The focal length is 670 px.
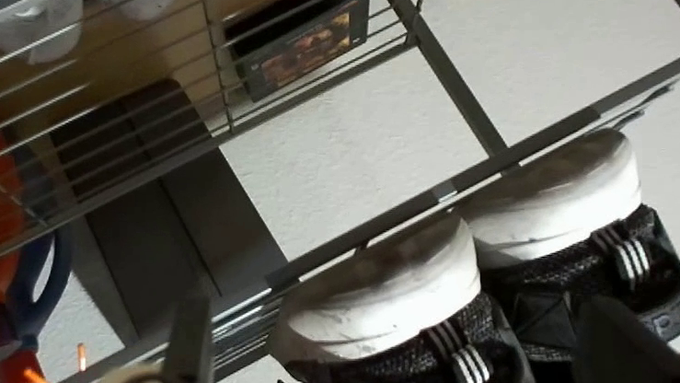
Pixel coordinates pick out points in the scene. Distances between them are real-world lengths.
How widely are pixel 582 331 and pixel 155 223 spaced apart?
0.69 meters

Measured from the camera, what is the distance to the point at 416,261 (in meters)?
0.27

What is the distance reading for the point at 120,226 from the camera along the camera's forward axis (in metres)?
0.79

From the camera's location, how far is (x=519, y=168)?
13.12 inches

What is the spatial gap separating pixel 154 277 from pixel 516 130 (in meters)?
0.62

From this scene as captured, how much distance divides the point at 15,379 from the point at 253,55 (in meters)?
0.51

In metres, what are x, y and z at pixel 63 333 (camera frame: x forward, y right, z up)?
(0.894, -0.384, -0.197)

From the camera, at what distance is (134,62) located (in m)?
0.83

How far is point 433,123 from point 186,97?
380 millimetres

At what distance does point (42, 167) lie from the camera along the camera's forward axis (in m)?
0.79

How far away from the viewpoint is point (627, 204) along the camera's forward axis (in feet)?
1.04

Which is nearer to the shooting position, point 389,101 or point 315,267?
point 315,267

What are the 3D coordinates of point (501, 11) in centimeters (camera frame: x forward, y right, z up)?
(115.5, 25.7, 28.8)

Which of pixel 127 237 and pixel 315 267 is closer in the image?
pixel 315 267

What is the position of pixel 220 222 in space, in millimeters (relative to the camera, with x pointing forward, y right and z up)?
(804, -145, -37)

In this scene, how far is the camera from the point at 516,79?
44.17 inches

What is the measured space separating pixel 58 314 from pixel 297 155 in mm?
415

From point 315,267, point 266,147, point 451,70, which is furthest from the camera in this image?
point 266,147

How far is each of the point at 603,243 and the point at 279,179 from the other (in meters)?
0.72

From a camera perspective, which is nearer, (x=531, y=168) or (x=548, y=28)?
(x=531, y=168)

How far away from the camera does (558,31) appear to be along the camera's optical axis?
1153 mm

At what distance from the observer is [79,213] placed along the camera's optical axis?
747 mm

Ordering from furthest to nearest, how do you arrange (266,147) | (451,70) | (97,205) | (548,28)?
1. (548,28)
2. (266,147)
3. (97,205)
4. (451,70)
